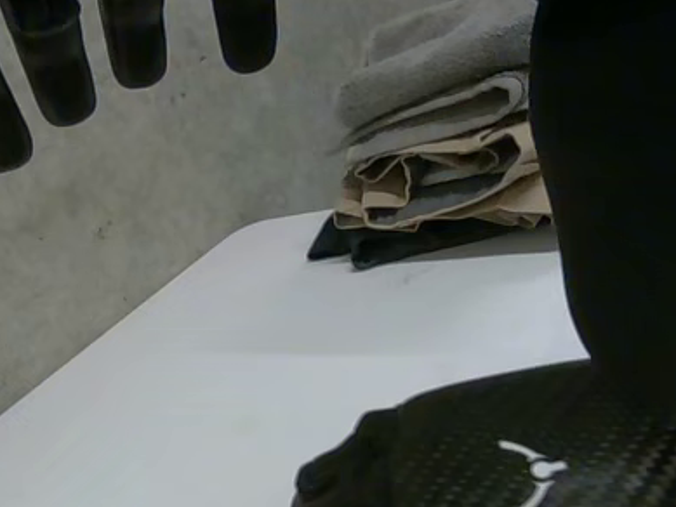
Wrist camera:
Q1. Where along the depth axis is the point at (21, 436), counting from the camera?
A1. 61.0 cm

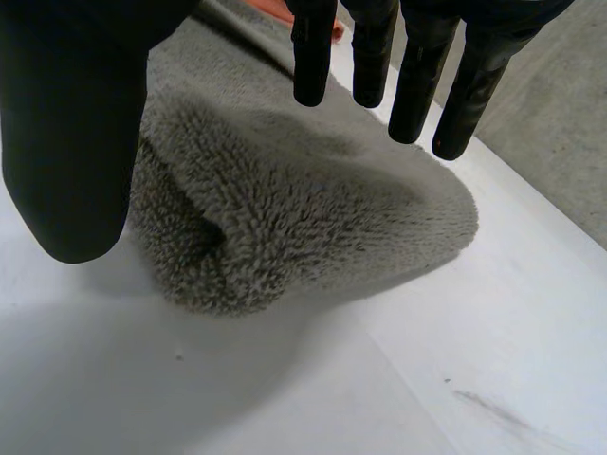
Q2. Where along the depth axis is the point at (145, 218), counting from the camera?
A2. 12.5 cm

